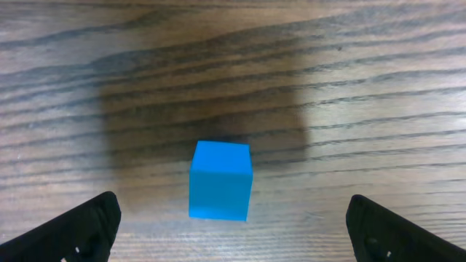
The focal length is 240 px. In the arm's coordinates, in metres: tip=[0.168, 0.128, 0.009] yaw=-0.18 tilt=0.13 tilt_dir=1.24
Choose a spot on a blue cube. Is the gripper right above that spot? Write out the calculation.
Blue cube: at (220, 181)
Spot straight below the gripper: (232, 206)
Error right in the image ≈ -0.005 m
Error up in the image ≈ 0.012 m
Image right, in the arm's axes = (cos(yaw), sin(yaw)) = (cos(-0.18), sin(-0.18)) = (0.984, -0.179)
Image up, in the arm's axes = (-sin(yaw), cos(yaw)) = (0.179, 0.984)
Move = error right * image right + error up * image up = -0.005 * (0.984, -0.179) + 0.012 * (0.179, 0.984) = (-0.003, 0.013) m
New position = tip + move = (0.168, 0.128) + (-0.003, 0.013) = (0.165, 0.141) m
Distance to move = sqrt((-0.003)^2 + 0.013^2) = 0.013 m
Lined up (within 0.02 m)? 0.013 < 0.02, so yes
